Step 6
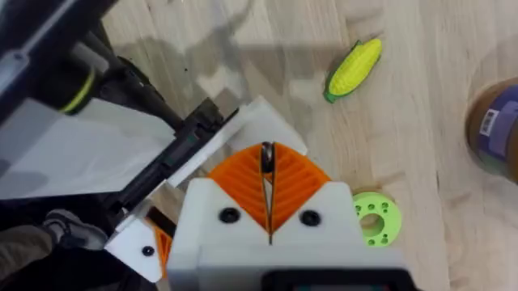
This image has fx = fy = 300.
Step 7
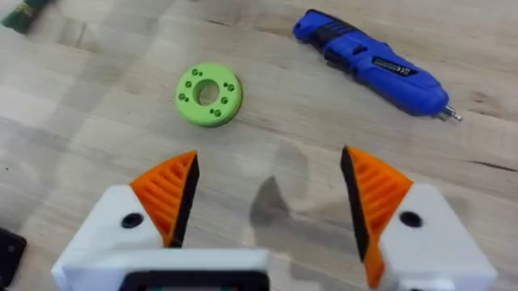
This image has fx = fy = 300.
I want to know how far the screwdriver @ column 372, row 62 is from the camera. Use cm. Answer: About 35.4 centimetres from the camera.
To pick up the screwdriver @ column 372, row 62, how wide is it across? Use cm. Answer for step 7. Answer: Something like 5.1 centimetres.
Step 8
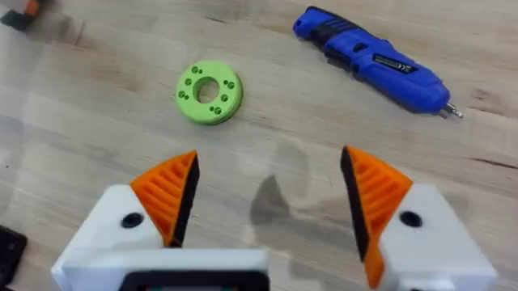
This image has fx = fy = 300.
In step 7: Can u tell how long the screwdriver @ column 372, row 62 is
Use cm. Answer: 23.7 centimetres.
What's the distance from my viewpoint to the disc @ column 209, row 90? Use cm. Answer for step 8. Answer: 41.7 centimetres, roughly.
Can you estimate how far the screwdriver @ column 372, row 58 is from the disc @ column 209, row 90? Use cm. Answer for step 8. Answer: About 21.8 centimetres.
